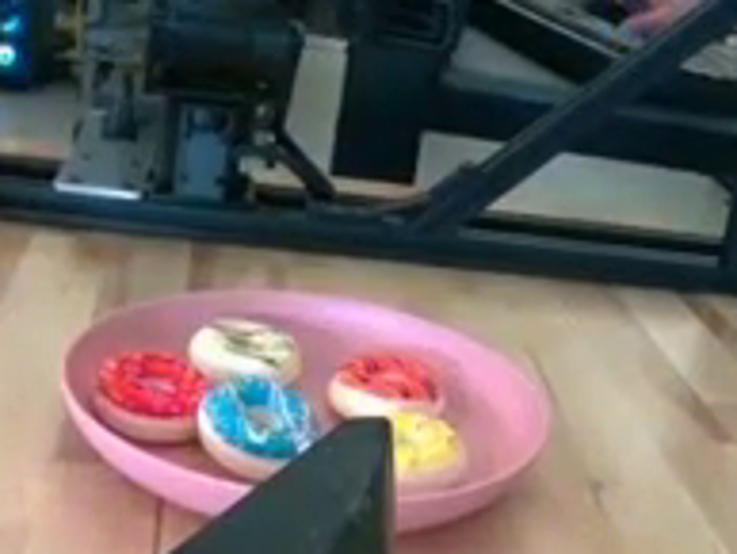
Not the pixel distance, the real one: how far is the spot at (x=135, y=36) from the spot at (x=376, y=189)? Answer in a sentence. I'd say 17.8 centimetres.
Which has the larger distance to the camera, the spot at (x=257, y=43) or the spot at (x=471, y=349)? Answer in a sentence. The spot at (x=257, y=43) lies farther out.
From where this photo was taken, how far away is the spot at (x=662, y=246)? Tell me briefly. Roughly 71.0 centimetres.
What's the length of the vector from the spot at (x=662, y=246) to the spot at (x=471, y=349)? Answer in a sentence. It's about 24.2 centimetres.
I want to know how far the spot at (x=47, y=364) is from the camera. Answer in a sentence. Its depth is about 49.7 centimetres.
